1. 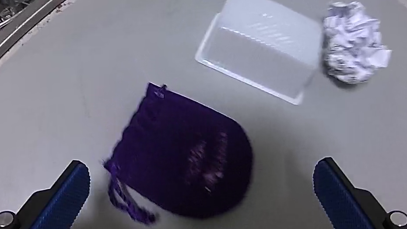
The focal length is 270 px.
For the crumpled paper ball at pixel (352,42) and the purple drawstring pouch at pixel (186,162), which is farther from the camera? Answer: the crumpled paper ball
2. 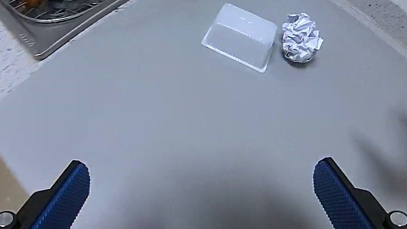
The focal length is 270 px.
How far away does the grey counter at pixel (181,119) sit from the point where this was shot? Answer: ~24.8 cm
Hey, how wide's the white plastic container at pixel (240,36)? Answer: ~6.9 cm
